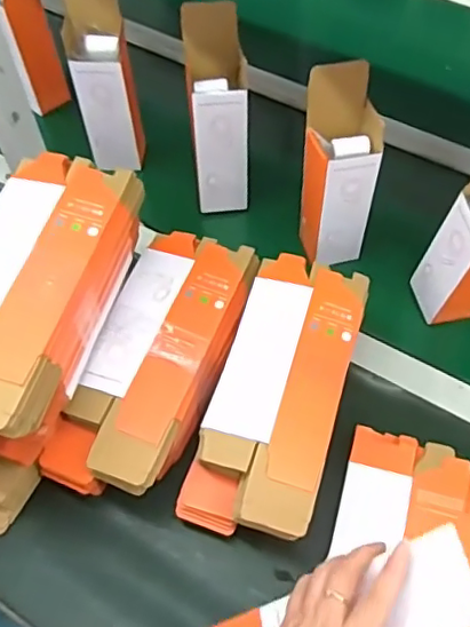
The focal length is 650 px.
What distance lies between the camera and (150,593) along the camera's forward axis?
24.03 inches

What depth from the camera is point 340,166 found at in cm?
68.7

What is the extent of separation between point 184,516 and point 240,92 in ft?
1.512

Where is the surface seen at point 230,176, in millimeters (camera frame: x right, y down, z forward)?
(-6, -171, 816)

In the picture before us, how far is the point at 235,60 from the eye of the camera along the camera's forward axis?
744 millimetres

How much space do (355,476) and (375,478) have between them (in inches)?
0.79

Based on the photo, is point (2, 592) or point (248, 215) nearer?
point (2, 592)

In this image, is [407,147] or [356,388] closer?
[356,388]

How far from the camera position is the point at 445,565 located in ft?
1.368

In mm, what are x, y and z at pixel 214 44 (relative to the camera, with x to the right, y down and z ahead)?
(-23, -300, 731)

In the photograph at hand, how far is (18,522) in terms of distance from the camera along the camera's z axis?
2.104 ft

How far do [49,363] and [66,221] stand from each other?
0.140 metres

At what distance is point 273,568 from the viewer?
618 mm

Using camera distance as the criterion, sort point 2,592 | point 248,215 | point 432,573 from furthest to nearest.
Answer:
point 248,215 > point 2,592 > point 432,573

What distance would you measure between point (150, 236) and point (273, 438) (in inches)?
10.99

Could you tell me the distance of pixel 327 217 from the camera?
0.747m

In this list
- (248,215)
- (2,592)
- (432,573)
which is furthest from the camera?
(248,215)

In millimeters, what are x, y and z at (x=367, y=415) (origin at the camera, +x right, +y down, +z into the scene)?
(138, 107, 672)

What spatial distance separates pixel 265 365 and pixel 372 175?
0.242 metres

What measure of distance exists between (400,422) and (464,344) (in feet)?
0.799

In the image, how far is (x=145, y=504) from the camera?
2.132 feet

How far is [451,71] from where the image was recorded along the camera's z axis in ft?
3.316

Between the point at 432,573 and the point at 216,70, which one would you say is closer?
the point at 432,573
